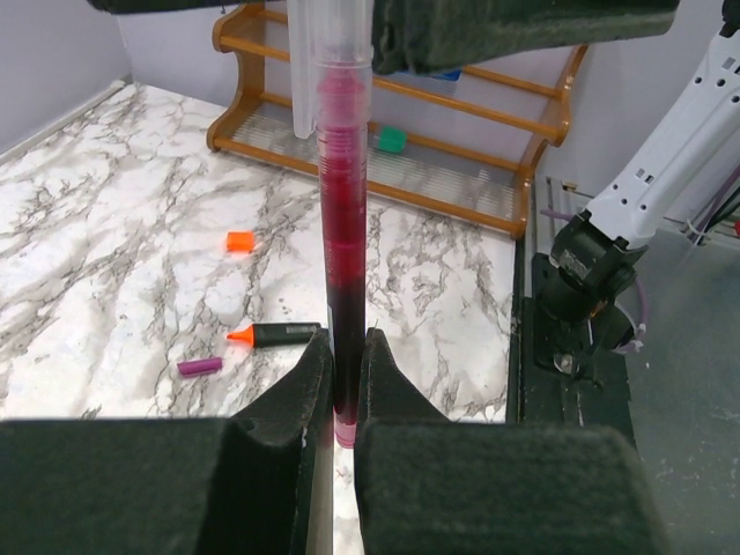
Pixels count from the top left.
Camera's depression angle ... 46 deg
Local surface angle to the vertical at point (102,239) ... 90 deg
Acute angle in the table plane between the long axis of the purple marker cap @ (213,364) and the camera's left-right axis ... 18 deg
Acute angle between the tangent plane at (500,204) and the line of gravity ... 89 deg
